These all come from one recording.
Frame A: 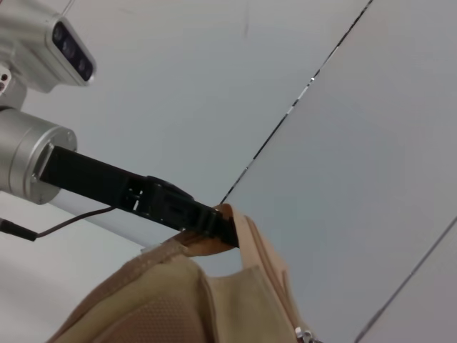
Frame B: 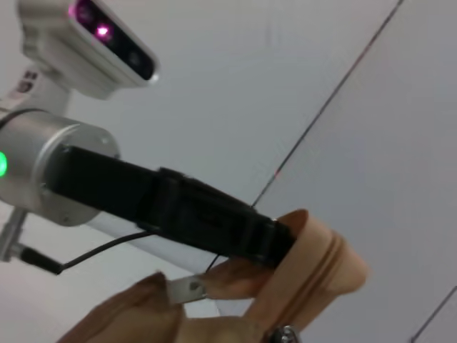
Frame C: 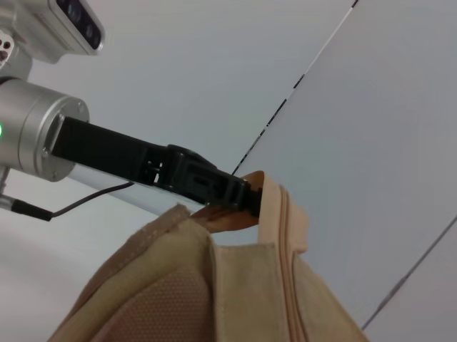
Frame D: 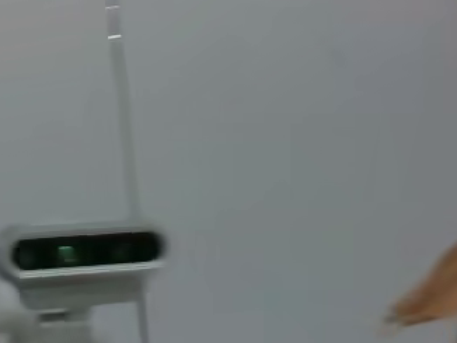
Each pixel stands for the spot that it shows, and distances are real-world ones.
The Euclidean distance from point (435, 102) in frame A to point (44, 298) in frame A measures 59.0 cm.
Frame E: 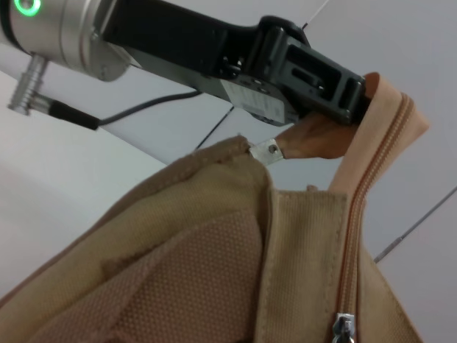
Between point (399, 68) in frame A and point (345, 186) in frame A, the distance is 21.3 cm.
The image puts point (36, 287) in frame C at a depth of 49.3 cm.
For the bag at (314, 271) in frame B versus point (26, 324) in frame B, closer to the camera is the bag at (314, 271) in frame B.
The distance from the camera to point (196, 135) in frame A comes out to 79.4 cm.
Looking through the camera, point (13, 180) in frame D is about 85.6 cm away.
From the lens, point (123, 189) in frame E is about 66.6 cm away.
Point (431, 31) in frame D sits 97.4 cm from the camera.
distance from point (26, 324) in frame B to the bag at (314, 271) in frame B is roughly 42.3 cm
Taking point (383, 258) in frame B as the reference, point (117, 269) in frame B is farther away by 13.1 cm.
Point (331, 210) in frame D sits 93.6 cm from the camera.
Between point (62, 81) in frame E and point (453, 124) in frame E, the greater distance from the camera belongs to point (62, 81) in frame E.
